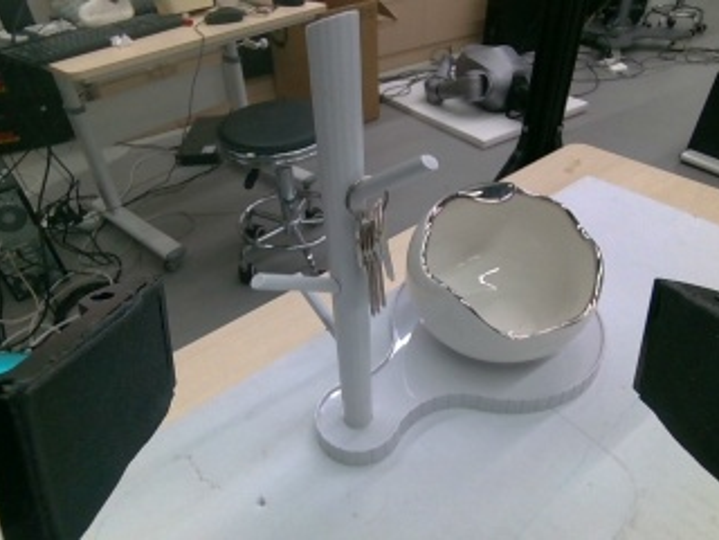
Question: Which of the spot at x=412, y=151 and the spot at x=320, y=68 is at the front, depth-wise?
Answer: spot at x=320, y=68

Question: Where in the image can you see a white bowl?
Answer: x=504, y=275

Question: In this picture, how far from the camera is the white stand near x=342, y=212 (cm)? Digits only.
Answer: 21.9

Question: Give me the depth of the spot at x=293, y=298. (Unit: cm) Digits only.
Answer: 47.3

